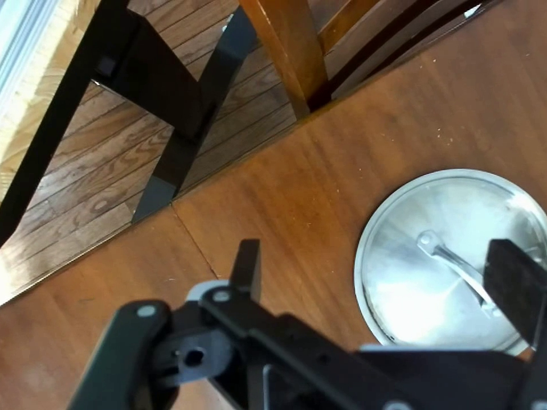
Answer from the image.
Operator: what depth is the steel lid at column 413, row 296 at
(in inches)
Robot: 15.2in
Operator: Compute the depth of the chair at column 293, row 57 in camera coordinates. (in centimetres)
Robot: 32.2cm
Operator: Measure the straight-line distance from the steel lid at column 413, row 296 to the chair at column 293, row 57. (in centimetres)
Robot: 24.1cm
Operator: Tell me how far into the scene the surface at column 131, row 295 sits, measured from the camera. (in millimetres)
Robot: 400mm
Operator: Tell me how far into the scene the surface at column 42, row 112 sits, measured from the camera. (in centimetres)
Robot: 42.4cm
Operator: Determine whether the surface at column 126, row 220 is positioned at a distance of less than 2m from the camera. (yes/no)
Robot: yes
